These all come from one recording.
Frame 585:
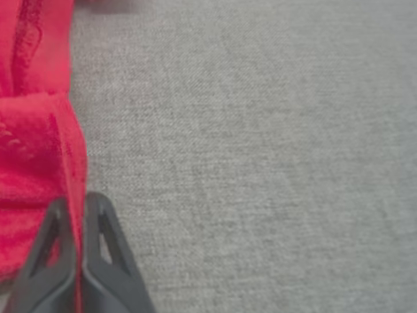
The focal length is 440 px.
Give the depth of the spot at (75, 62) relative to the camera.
about 137 mm

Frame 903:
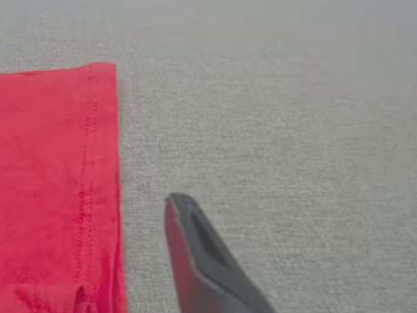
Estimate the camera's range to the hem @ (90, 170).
about 211 mm

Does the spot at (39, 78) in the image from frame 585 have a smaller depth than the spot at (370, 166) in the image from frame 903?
yes

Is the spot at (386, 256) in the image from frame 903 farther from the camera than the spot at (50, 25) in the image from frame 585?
yes

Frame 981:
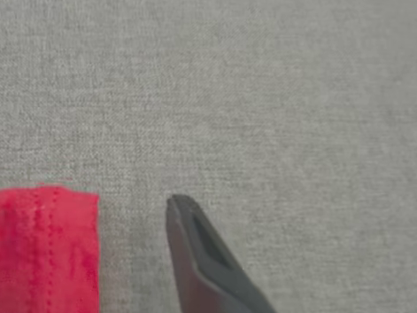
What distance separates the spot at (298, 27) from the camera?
about 176 mm

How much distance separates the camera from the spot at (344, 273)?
about 137 mm

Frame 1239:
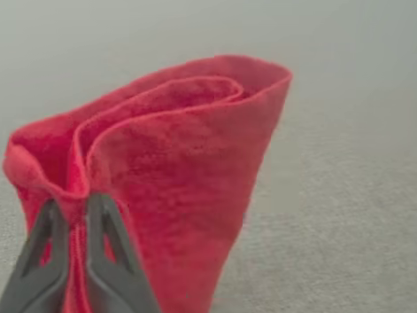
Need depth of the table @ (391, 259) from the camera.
about 246 mm

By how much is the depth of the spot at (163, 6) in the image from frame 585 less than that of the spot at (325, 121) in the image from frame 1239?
186 mm

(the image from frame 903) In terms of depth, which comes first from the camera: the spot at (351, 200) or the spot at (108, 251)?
the spot at (108, 251)

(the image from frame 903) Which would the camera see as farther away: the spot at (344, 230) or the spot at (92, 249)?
the spot at (344, 230)

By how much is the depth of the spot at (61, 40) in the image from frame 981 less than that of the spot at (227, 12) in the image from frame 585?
23 mm

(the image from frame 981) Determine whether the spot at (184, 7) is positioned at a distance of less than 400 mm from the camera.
yes

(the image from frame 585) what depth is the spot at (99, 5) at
about 158 mm

